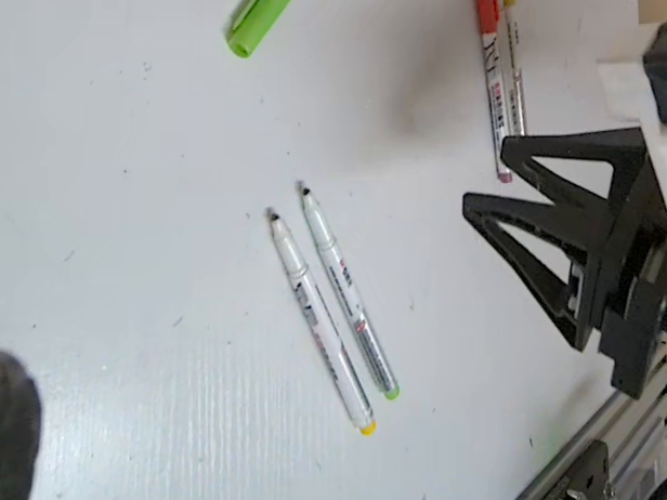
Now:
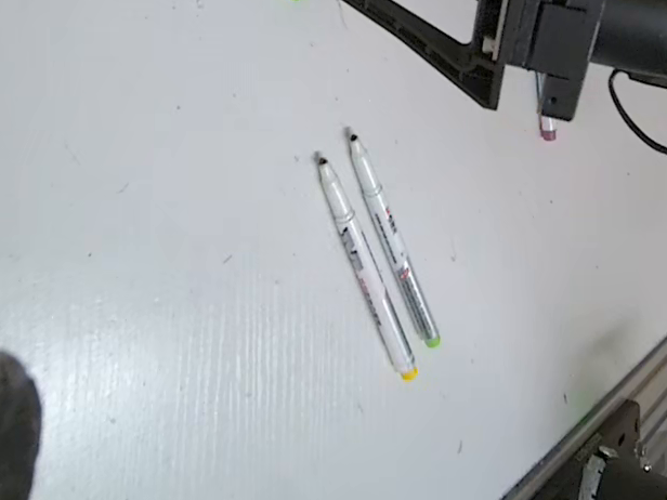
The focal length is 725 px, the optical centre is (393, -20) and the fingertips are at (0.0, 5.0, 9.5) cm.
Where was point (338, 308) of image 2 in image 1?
[293, 366]
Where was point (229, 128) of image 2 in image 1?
[177, 189]
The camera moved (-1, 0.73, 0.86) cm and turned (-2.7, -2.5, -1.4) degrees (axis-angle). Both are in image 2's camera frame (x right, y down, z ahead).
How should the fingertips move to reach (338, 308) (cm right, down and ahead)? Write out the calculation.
Same point in image 1: (293, 366)
Lens distortion: small
Without the rotation = (293, 366) rotated by (2.7, 2.5, 1.4) degrees = (318, 319)
Parallax in x = 318 − 338 = -20 px
Pixels from centre = 318 − 393 = -75 px
Depth = (focal length × move right − pixels from centre × move ahead) ÷ parallax = (725 × (-1) − (-75) × 0.86) ÷ (-20) = (-725 − (-64.5)) ÷ (-20) = -660.5 ÷ (-20) = 33.0 cm
Right of the camera ≈ -2.5 cm
Down from the camera ≈ 14.0 cm
Offset = (right, down, depth) − fingertips = (-2.5, 14.0, 33.0) − (0.0, 5.0, 9.5) = (-2.5, 9.0, 23.5) cm
Between the fingers? no
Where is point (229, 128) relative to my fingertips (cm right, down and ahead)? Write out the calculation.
Same point in image 1: (177, 189)
Lens distortion: small
Without the rotation = (177, 189) rotated by (2.7, 2.5, 1.4) degrees = (209, 145)
Parallax in x = 209 − 229 = -20 px
Pixels from centre = 209 − 393 = -184 px
Depth = (focal length × move right − pixels from centre × move ahead) ÷ parallax = (725 × (-1) − (-184) × 0.86) ÷ (-20) = (-725 − (-158.24)) ÷ (-20) = -566.76 ÷ (-20) = 28.3 cm
Right of the camera ≈ -6.4 cm
Down from the camera ≈ 5.4 cm
Offset = (right, down, depth) − fingertips = (-6.4, 5.4, 28.3) − (0.0, 5.0, 9.5) = (-6.4, 0.4, 18.8) cm
Between the fingers? no
